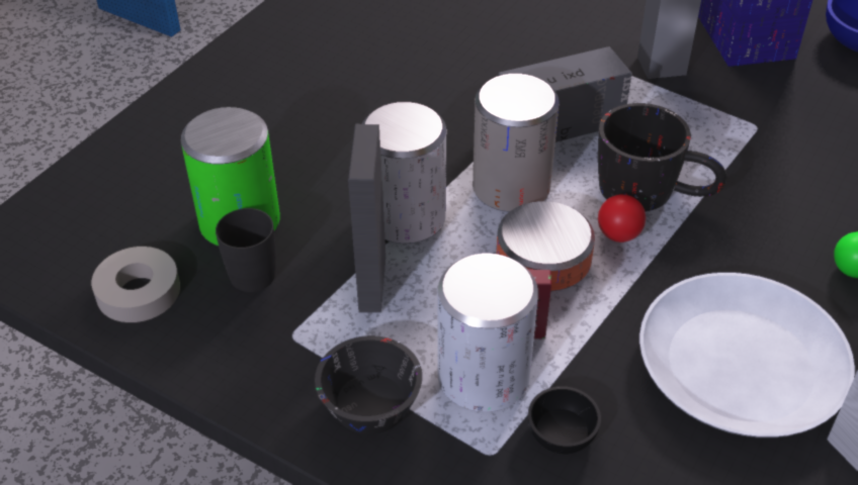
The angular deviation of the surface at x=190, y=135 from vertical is 88 deg.
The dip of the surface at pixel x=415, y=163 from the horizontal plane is 90 deg.
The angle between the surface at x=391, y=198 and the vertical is 0 deg.
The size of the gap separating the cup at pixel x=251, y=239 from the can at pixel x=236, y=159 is 0.007 metres.
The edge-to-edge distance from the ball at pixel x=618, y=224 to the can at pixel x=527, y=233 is 0.013 metres.
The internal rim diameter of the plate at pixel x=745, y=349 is 0.162 metres.
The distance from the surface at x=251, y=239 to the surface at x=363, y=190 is 0.175 metres.
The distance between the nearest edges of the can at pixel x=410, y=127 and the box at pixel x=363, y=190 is 0.016 metres.
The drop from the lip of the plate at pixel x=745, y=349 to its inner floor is 0.018 metres.
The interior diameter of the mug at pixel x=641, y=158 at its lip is 0.075 metres.
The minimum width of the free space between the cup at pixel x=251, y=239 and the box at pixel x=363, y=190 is 0.073 metres.
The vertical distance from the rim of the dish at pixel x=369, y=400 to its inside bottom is 0.030 metres.
